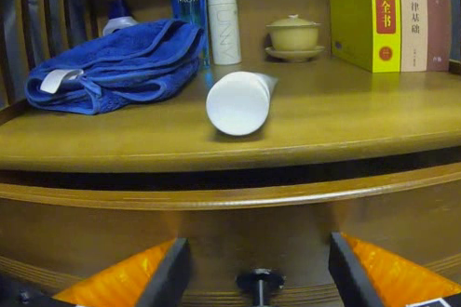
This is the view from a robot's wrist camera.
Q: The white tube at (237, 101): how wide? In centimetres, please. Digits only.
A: 4.0
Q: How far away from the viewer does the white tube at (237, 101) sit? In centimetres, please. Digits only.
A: 18.6
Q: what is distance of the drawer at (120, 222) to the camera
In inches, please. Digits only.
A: 5.3
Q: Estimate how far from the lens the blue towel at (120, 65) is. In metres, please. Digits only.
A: 0.277
